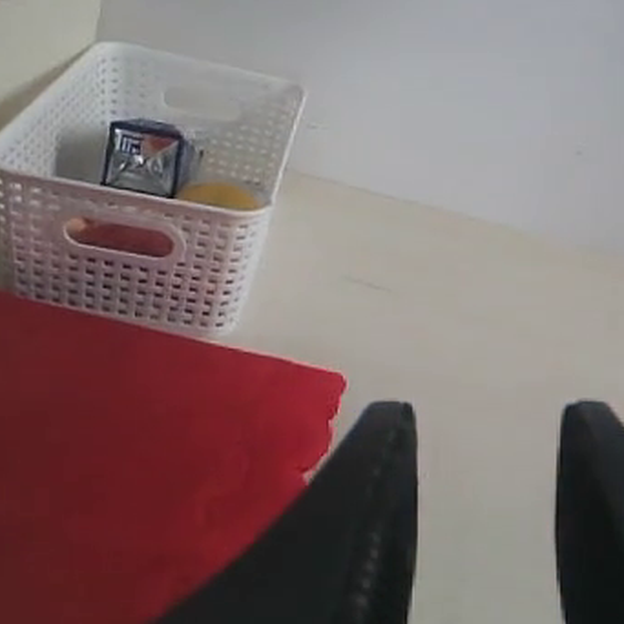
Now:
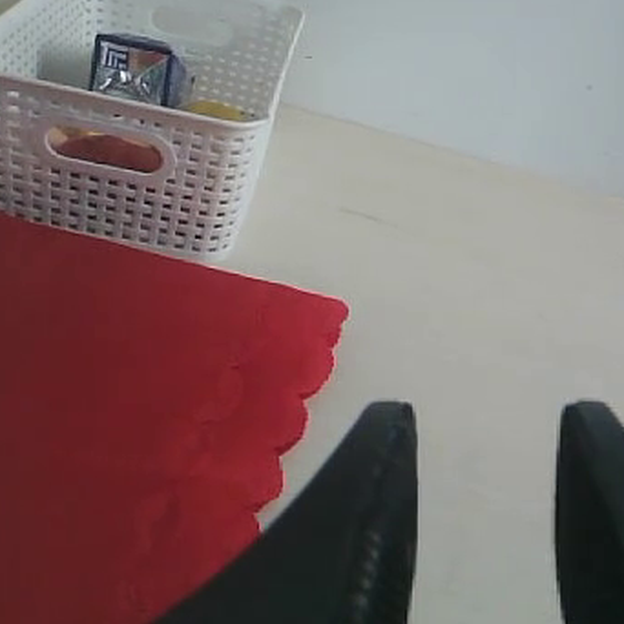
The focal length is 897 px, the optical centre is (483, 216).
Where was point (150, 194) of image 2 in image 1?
[161, 276]
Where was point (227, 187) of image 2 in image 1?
[232, 268]
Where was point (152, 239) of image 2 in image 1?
[162, 317]
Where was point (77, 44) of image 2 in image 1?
[93, 124]
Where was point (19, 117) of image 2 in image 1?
[40, 210]
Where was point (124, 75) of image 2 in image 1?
[138, 159]
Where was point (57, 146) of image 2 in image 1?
[75, 235]
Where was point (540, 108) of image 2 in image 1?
[533, 173]
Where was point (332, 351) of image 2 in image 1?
[331, 423]
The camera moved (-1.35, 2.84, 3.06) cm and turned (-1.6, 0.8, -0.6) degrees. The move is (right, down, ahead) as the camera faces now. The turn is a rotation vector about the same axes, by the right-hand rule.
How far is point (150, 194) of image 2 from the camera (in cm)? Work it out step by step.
In image 1: (161, 276)
Lens distortion: small
Without the rotation = (161, 276) rotated by (1.6, -0.8, 0.6) degrees = (147, 248)
Shift in y = 248 - 194 = 54 px
Pixels from centre = 248 - 216 = 32 px
Depth = (focal length × move down - pixels from centre × move ahead) / shift = (897 × 2.84 - 32 × 3.06) / 54 = (2547.48 - 97.92) / 54 = 2449.56 / 54 = 45.4 cm
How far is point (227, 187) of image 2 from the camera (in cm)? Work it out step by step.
In image 1: (232, 268)
Lens distortion: small
Without the rotation = (232, 268) rotated by (1.6, -0.8, 0.6) degrees = (218, 240)
Shift in y = 240 - 187 = 53 px
Pixels from centre = 240 - 216 = 24 px
Depth = (focal length × move down - pixels from centre × move ahead) / shift = (897 × 2.84 - 24 × 3.06) / 53 = (2547.48 - 73.44) / 53 = 2474.04 / 53 = 46.7 cm
